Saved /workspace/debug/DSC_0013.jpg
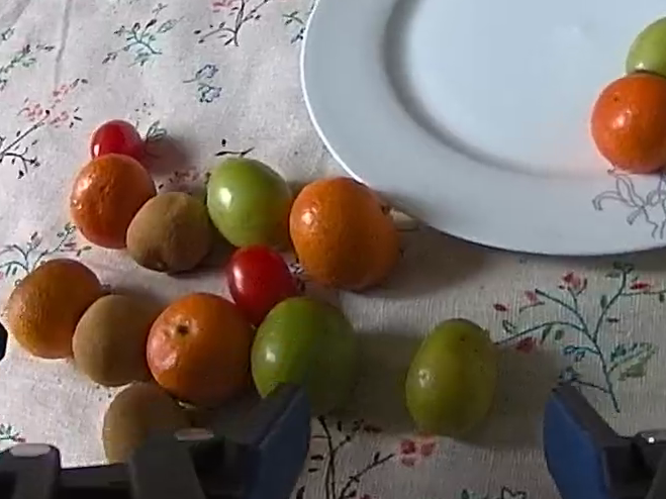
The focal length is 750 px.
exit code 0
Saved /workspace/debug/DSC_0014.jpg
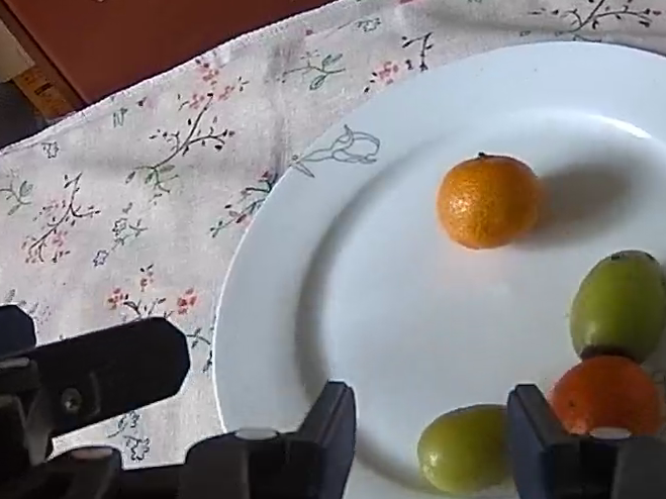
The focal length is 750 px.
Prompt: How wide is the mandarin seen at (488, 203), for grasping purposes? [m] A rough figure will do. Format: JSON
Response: {"estimate_m": 0.03}

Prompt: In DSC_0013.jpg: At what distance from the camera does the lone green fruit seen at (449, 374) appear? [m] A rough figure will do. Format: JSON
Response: {"estimate_m": 0.18}

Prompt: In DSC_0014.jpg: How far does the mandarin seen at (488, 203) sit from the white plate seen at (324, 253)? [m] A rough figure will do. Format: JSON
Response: {"estimate_m": 0.07}

